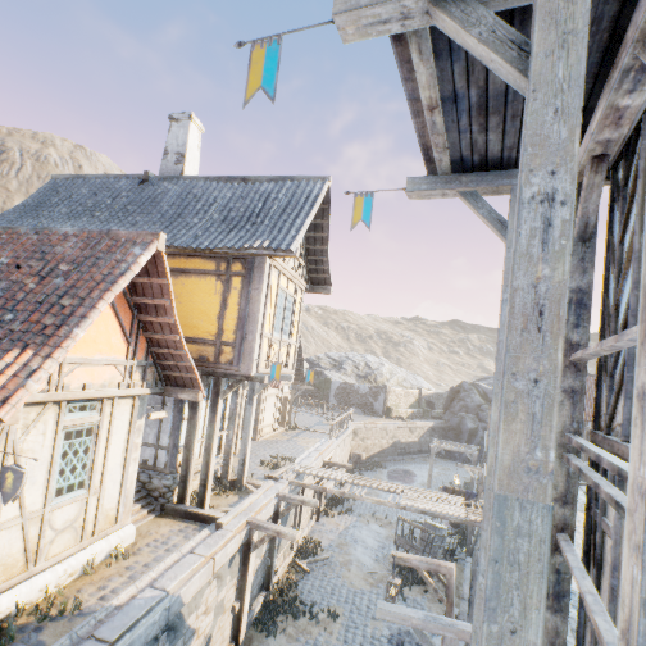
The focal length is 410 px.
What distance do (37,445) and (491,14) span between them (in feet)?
25.5

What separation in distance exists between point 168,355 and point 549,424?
813 cm

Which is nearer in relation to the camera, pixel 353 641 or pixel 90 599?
pixel 90 599

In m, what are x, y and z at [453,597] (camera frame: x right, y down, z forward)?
(3.02, 6.45, 9.55)

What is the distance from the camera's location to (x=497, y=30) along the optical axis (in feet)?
8.03

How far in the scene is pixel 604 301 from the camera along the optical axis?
4.33m

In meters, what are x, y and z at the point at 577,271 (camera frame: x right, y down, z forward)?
(2.69, -0.54, 4.53)

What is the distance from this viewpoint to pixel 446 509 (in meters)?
13.3

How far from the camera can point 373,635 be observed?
11883mm

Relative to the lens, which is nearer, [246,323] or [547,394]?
[547,394]

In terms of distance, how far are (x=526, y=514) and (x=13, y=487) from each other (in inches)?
249

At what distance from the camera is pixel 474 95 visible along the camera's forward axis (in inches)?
148

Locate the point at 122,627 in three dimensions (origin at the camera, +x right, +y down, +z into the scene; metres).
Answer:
(-3.03, 4.59, 5.88)

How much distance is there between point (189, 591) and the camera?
24.7ft

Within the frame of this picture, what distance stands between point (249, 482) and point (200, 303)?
21.3 feet

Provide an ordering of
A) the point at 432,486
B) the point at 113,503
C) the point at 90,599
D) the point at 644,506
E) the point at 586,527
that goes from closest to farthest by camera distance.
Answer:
the point at 644,506
the point at 586,527
the point at 90,599
the point at 113,503
the point at 432,486

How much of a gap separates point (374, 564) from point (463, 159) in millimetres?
16355

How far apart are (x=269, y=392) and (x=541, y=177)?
2156 cm

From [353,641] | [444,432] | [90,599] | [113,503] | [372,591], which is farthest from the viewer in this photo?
[444,432]

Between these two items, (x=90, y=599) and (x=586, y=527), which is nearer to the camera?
(x=586, y=527)

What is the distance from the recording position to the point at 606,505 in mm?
3702

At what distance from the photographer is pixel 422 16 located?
9.00 feet

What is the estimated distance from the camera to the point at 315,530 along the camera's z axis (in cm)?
1897
